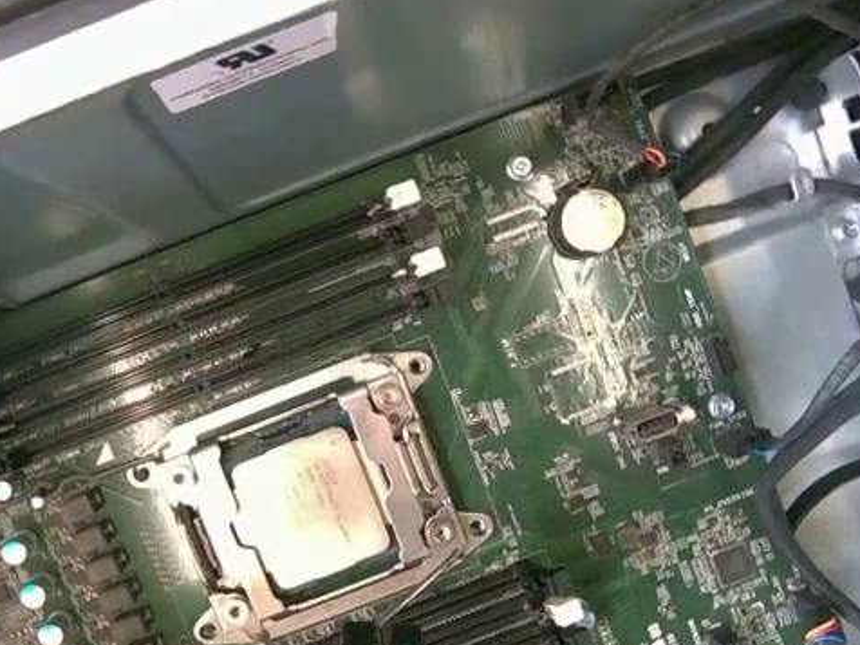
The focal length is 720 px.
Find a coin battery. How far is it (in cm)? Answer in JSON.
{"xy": [588, 221], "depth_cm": 21.9}
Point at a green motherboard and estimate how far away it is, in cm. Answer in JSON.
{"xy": [611, 349], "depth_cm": 22.9}
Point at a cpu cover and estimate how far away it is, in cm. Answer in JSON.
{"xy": [349, 588], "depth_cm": 22.5}
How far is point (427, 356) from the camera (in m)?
0.226
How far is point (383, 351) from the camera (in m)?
0.227
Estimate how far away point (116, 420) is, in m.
0.226
